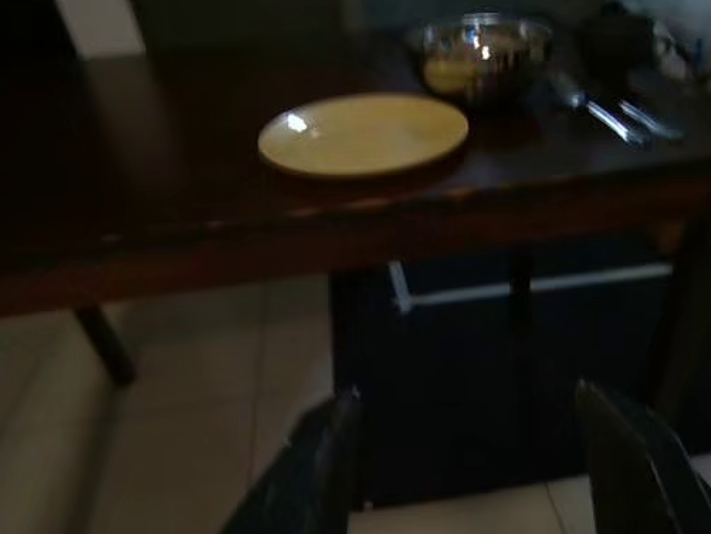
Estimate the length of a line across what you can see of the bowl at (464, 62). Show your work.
True size ≈ 14.8 cm
Edges: (417, 71), (551, 47)
Size in the image = √((551 - 417)² + (71 - 47)²) = 136 px
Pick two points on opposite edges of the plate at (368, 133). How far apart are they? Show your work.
True size ≈ 21.3 cm
Edges: (258, 145), (467, 124)
Size in the image = √((467 - 258)² + (145 - 124)²) = 210 px
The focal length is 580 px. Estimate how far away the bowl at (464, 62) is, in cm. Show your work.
Depth = focal length · true size / size in the image = 580 · 14.8 / 136 = 63.1 cm
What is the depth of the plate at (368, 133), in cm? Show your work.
Depth = focal length · true size / size in the image = 580 · 21.3 / 210 = 58.8 cm
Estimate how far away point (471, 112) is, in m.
0.640
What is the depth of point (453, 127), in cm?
58.9
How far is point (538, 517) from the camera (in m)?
0.973
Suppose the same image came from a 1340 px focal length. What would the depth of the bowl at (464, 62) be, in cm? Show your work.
Depth = focal length · true size / size in the image = 1340 · 14.8 / 136 = 145.8 cm
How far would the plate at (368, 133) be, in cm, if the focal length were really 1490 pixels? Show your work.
Depth = focal length · true size / size in the image = 1490 · 21.3 / 210 = 151.1 cm
